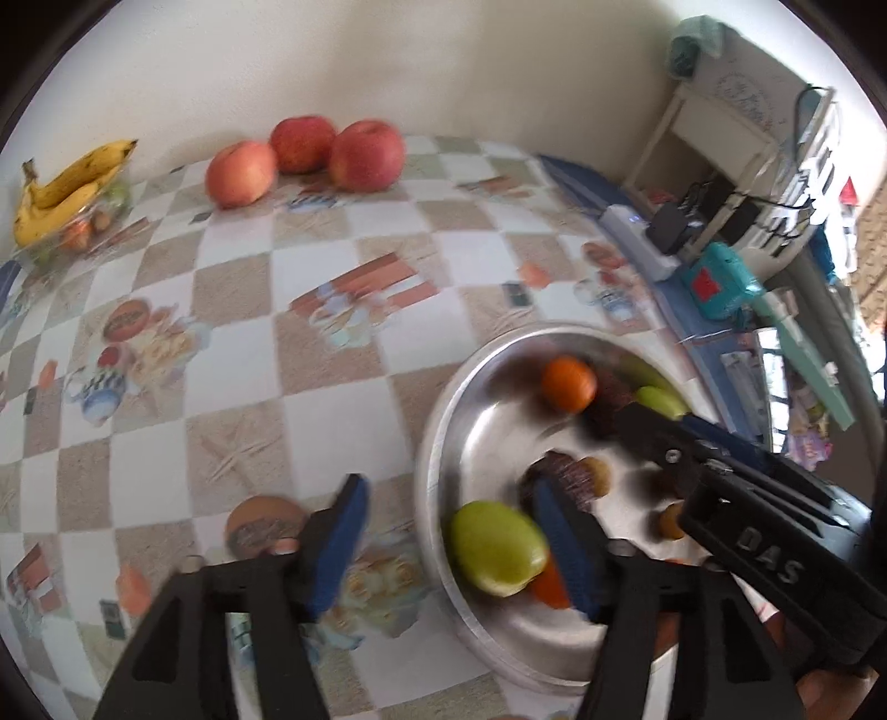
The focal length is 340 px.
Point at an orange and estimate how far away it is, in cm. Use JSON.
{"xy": [568, 381], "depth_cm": 20.6}
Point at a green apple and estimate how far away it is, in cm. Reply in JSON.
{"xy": [497, 546], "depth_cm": 13.9}
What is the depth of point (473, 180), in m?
0.354
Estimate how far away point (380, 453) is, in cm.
18.4
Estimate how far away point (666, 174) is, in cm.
49.8
